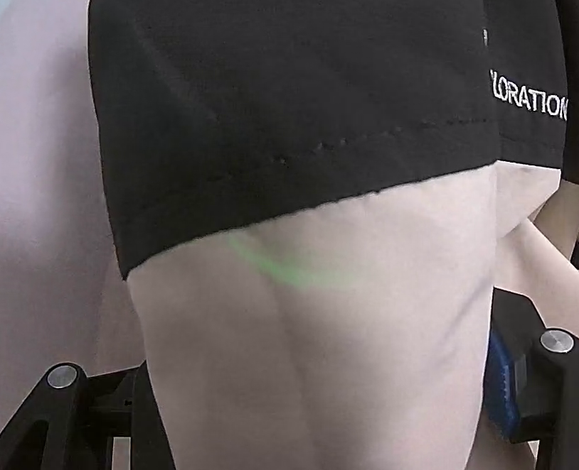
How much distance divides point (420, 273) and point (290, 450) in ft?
0.106

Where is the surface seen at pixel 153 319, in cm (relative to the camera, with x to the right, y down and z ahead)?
(-2.1, 1.3, 6.5)

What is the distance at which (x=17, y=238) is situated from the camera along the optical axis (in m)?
0.188

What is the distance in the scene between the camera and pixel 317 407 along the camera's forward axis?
59mm

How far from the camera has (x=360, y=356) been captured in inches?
2.28

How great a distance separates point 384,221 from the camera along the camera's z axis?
56 mm

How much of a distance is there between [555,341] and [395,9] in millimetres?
70

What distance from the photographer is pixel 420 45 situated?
5.6 cm

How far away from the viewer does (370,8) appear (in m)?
0.057

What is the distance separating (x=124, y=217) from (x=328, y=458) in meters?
0.046

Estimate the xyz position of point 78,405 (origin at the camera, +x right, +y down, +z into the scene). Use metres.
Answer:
(-0.041, 0.033, 0.073)

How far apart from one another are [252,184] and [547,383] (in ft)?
0.212

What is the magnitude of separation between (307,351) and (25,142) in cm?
21.4

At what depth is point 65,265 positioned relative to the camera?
191 millimetres

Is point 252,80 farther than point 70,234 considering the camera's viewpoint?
No

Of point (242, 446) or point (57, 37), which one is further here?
point (57, 37)

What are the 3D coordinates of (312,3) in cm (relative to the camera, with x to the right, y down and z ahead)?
(0.2, -3.3, 5.7)

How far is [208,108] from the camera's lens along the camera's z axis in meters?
0.056

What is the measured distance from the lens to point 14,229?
0.621 feet

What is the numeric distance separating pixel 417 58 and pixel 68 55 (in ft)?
0.800
